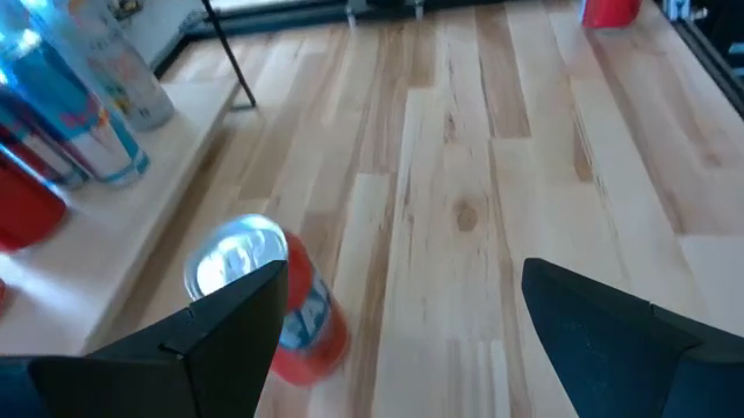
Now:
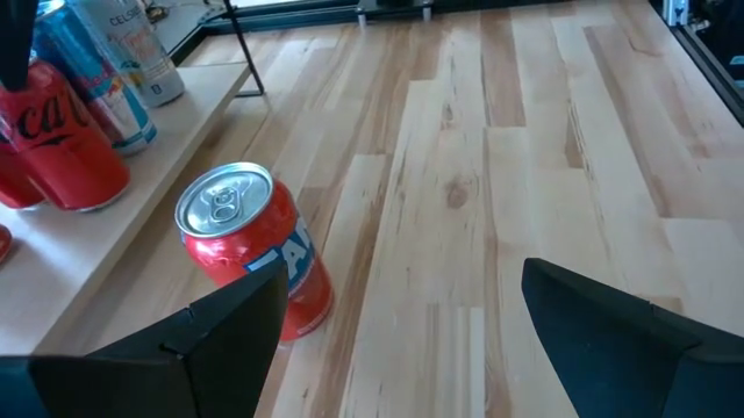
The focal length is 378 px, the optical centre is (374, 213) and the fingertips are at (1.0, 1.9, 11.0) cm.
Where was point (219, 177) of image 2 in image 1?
[228, 234]
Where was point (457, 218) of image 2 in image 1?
[469, 243]
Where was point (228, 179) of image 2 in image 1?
[238, 236]
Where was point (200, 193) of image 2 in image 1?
[210, 254]
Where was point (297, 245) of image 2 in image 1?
[314, 301]
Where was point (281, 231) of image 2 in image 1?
[299, 291]
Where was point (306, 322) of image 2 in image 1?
[325, 368]
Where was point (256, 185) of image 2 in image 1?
[269, 244]
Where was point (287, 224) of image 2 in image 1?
[304, 281]
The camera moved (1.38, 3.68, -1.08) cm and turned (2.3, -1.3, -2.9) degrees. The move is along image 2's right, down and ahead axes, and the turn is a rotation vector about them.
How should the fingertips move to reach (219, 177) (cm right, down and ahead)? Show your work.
Same point in image 1: (228, 234)
Lens distortion: small
With the camera's turn undone = (228, 234) rotated by (-2.3, 1.3, 2.9) degrees = (236, 242)
Disparity in y = 242 - 177 = 65 px
Pixels from centre = 242 - 213 = 29 px
Depth = (focal length · move down - pixels from centre · move ahead) / disparity = (378 · 3.68 - 29 · (-1.08)) / 65 = (1391.04 - (-31.32)) / 65 = 1422.36 / 65 = 21.9 cm
Right of the camera = (x - centre x) · depth / focal length = (219 - 374) · 21.9 / 378 = -9.0 cm
Down from the camera = (y - centre y) · depth / focal length = (177 - 213) · 21.9 / 378 = -2.1 cm
From the fingertips = (right, down, depth) - fingertips = (-9.0, -2.1, 21.9) - (1.0, 1.9, 11.0) = (-10.0, -4.0, 10.9) cm
Between the fingers? no
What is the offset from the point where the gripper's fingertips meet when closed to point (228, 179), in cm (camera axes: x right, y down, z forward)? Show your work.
Same point in image 1: (238, 236)
Lens distortion: small
With the camera's turn undone = (238, 236) rotated by (-2.3, 1.3, 2.9) degrees = (246, 244)
Disparity in y = 244 - 179 = 65 px
Pixels from centre = 244 - 213 = 31 px
Depth = (focal length · move down - pixels from centre · move ahead) / disparity = (378 · 3.68 - 31 · (-1.08)) / 65 = (1391.04 - (-33.48)) / 65 = 1424.52 / 65 = 21.9 cm
Right of the camera = (x - centre x) · depth / focal length = (228 - 374) · 21.9 / 378 = -8.5 cm
Down from the camera = (y - centre y) · depth / focal length = (179 - 213) · 21.9 / 378 = -2.0 cm
From the fingertips = (right, down, depth) - fingertips = (-8.5, -2.0, 21.9) - (1.0, 1.9, 11.0) = (-9.5, -3.9, 10.9) cm
Between the fingers? no
